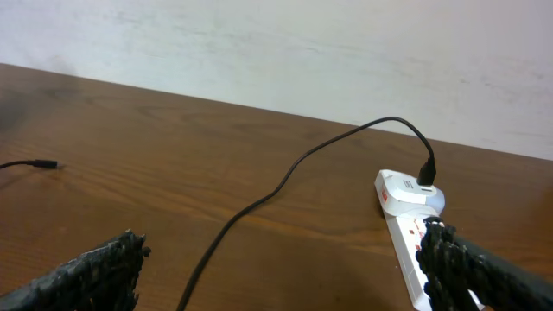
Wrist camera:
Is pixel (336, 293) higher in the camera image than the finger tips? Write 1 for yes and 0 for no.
0.

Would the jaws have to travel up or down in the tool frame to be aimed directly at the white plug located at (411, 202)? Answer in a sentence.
Go down.

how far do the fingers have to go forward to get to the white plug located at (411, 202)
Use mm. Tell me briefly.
Approximately 194 mm.

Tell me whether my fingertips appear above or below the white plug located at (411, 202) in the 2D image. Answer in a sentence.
In the 2D image, the fingertips are below the white plug located at (411, 202).

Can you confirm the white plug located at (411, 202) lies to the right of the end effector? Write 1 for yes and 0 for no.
1

